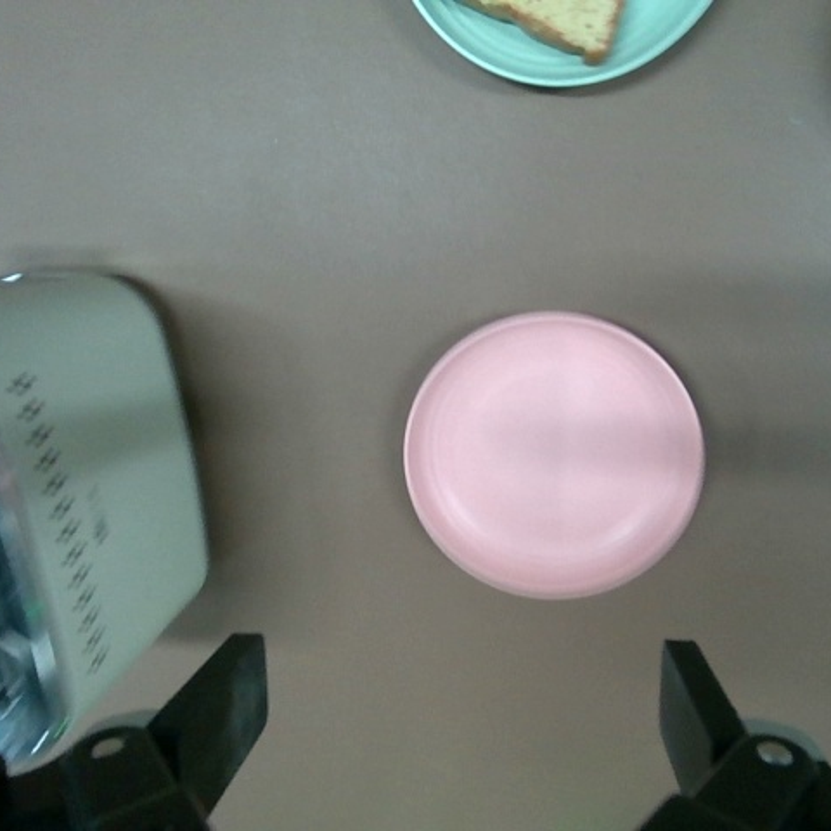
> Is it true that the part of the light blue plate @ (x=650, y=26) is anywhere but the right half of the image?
no
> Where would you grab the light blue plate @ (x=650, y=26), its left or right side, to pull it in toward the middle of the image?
left
